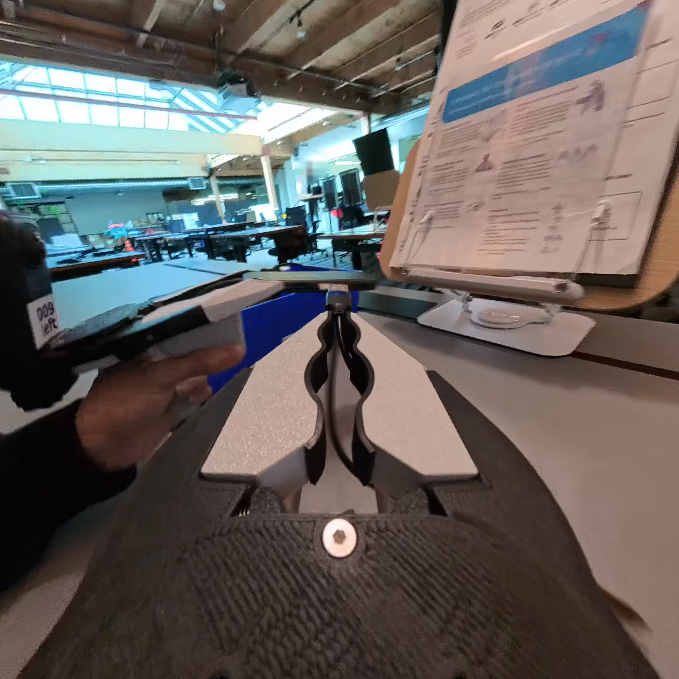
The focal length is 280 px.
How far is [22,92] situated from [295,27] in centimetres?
399.5

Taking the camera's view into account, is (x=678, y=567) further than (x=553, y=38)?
No

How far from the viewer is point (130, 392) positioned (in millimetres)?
202

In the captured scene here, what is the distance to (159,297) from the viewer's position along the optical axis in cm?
25.2

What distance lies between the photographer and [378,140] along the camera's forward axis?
1737 millimetres

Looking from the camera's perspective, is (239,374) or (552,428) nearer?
(239,374)

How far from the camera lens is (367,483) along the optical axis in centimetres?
7.8

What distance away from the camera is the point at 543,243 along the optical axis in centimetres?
31.9

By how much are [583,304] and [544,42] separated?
0.325 meters

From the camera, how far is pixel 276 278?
0.769ft

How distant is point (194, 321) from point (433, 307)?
482 mm

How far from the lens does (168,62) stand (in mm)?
4118

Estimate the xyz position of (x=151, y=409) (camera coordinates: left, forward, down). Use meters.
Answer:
(0.138, 0.209, 0.052)

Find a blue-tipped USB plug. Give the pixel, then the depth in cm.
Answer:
(336, 299), 15.6 cm

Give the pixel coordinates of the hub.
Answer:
(308,275)

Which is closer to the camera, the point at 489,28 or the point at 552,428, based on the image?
the point at 552,428

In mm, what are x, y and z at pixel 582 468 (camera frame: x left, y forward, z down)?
(-188, 220, 100)

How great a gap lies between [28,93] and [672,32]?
6.845 meters

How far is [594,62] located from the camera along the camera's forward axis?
306 millimetres
